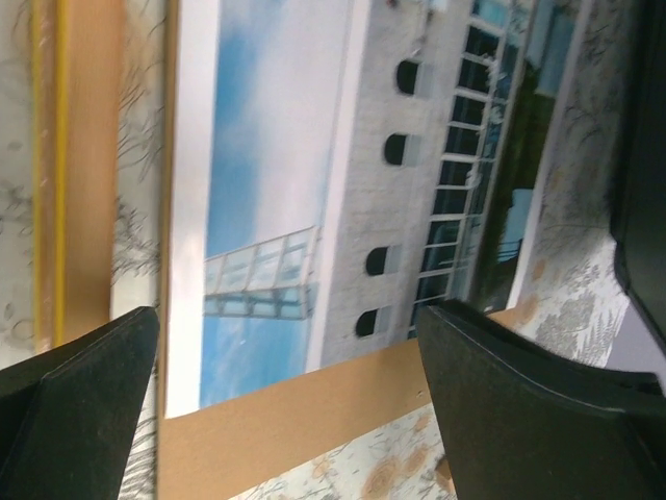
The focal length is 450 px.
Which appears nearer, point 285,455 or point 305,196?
point 305,196

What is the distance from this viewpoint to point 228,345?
0.195 metres

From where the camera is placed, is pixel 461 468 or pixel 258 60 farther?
pixel 258 60

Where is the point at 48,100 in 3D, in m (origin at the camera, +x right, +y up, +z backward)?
(-0.086, 0.045, -0.127)

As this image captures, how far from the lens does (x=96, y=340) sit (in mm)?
102

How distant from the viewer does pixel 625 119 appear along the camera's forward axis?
1.409 feet

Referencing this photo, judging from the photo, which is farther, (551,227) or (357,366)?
(551,227)

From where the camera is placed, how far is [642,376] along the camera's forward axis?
0.884 ft

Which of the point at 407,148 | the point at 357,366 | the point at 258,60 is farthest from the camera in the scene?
the point at 357,366

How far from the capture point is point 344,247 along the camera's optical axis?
22.8cm

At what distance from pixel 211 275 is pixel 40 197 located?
0.227 feet

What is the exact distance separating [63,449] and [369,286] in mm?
184

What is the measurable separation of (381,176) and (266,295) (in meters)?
0.085

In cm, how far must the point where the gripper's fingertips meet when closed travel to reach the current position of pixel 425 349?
4.5

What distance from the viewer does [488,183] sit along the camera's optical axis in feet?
1.000

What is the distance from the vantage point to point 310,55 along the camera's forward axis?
0.604 ft

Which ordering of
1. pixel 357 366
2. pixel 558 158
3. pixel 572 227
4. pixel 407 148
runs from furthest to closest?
pixel 572 227, pixel 558 158, pixel 357 366, pixel 407 148

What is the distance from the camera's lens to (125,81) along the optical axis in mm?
141

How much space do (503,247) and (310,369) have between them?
0.609 ft

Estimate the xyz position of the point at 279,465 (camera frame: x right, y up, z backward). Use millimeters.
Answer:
(-30, -119, -244)

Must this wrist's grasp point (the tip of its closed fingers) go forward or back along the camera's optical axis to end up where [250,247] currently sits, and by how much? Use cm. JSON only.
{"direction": "forward", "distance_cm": 4.1}

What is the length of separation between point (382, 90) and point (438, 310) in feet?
0.404

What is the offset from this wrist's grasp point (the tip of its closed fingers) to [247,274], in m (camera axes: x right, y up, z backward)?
(-0.023, 0.010, -0.044)

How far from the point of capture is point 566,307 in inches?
19.19

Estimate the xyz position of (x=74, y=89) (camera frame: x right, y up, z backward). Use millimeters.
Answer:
(-80, 50, -131)

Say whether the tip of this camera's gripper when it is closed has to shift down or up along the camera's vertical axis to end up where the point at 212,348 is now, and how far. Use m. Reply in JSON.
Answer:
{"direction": "down", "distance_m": 0.022}

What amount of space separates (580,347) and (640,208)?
0.705 ft
